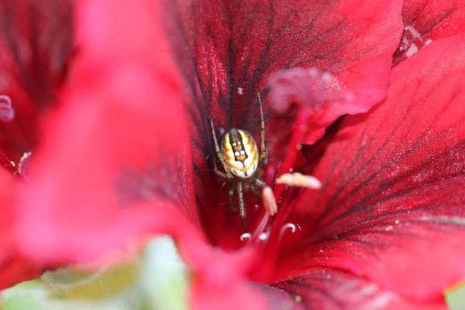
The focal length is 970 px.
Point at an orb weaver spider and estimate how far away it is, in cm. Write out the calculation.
Pixel: (241, 161)
Endpoints: (244, 227), (258, 94)
Size in the image = √((258 - 244)² + (227 - 94)²) = 134 px
Actual size ≈ 1.1 cm
Depth = focal length · actual size / size in the image = 970 · 1.1 / 134 = 8.0 cm
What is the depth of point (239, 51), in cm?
7.8
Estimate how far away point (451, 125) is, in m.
0.076
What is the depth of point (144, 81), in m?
0.061
